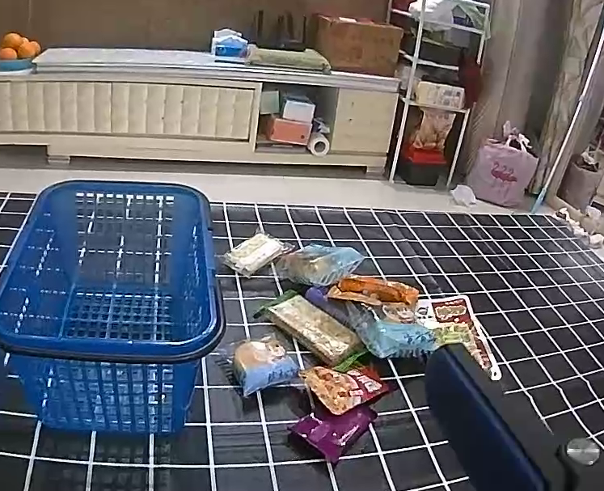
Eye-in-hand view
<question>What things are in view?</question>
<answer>Basket, snack packets, grid cloth, cabinet, oranges, boxes, shelf rack, pink bag</answer>
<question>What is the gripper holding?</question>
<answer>Nothing that can be seen</answer>
<question>Estimate the camera's range to the white grid near column 552, row 302. [centimeters]</question>
<answer>69</answer>
<question>Taking the surface at column 526, row 251 as the closer one, how much farther is the white TV cabinet near column 180, row 116? [centimeters]</question>
<answer>99</answer>
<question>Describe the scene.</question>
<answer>A blue plastic basket stands on a black cloth with white grid lines, beside a pile of colourful packaged snacks. Behind it is a long, low, pale cabinet with boxes and other items on it. A white shelf rack and a pink bag are at the right, and part of a dark device shows in the lower right corner.</answer>
<question>How far into the scene is the surface at column 577, row 483, counting from the camera? [centimeters]</question>
<answer>7</answer>
